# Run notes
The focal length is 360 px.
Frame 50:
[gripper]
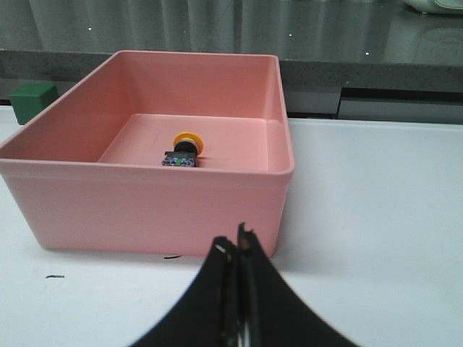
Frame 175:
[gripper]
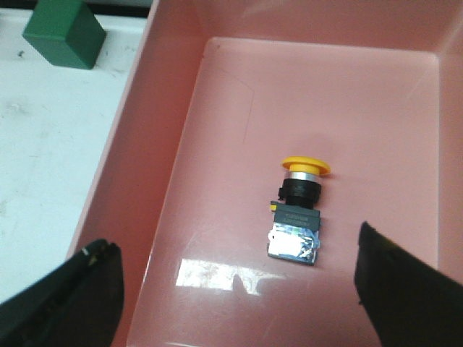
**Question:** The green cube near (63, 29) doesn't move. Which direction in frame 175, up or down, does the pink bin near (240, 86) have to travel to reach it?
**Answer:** Up

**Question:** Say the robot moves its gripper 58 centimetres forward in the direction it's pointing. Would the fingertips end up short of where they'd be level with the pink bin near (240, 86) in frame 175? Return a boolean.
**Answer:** False

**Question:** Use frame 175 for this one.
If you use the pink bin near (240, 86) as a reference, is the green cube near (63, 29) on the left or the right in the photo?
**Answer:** Left

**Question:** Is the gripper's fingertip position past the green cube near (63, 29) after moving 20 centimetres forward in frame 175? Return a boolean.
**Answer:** False

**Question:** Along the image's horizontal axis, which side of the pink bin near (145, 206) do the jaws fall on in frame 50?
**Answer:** Right

